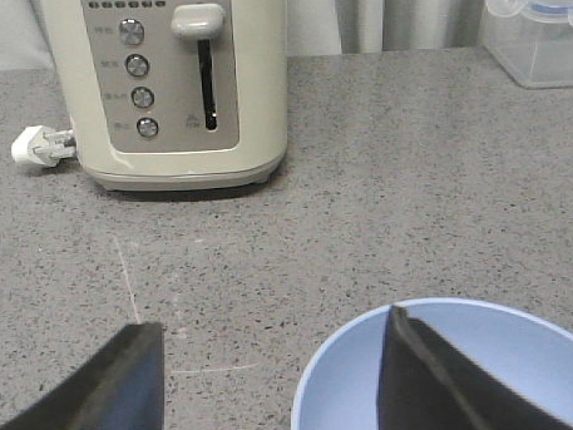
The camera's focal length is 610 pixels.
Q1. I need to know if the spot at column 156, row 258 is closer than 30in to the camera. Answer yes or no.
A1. Yes.

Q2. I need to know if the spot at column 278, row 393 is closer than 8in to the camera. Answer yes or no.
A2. No.

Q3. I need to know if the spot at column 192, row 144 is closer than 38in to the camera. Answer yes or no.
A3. Yes.

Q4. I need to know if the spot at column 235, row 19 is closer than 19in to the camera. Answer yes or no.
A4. Yes.

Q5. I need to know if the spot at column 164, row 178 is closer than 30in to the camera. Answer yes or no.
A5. Yes.

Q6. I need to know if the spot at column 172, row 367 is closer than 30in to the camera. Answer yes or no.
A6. Yes.

